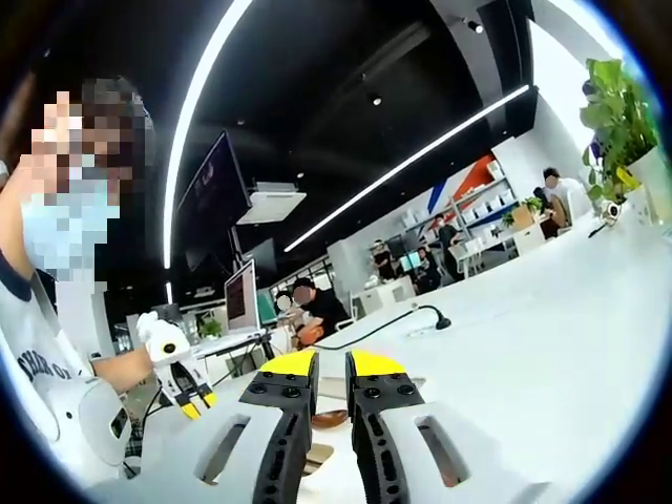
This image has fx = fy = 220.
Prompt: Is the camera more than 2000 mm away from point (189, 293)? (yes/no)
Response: yes

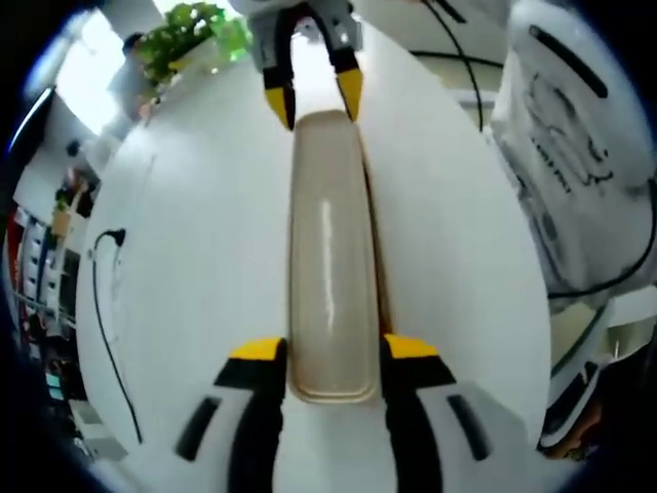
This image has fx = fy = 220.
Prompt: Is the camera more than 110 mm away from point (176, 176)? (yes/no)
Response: yes

